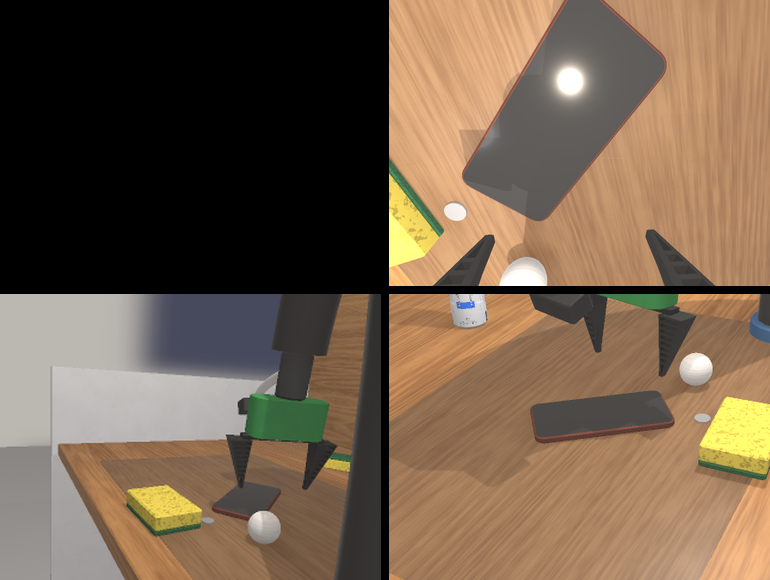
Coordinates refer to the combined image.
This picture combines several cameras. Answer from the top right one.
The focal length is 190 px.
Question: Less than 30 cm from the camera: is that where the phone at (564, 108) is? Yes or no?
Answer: Yes.

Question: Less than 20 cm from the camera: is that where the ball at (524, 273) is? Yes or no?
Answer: Yes.

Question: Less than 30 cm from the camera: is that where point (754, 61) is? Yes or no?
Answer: Yes.

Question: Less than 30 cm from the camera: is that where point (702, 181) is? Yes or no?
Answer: Yes.

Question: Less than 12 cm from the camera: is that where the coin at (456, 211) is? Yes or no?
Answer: No.

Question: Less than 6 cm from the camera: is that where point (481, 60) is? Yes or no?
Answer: No.

